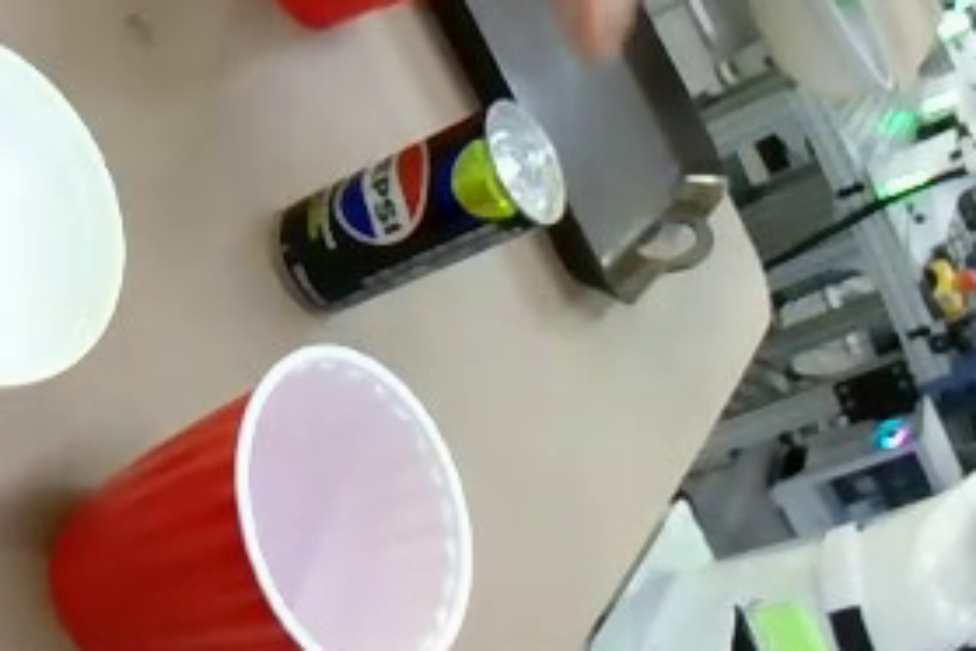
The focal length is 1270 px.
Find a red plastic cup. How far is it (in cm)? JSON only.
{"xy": [225, 537], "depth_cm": 32.3}
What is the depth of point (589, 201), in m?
0.78
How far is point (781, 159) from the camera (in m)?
2.60
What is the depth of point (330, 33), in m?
0.63
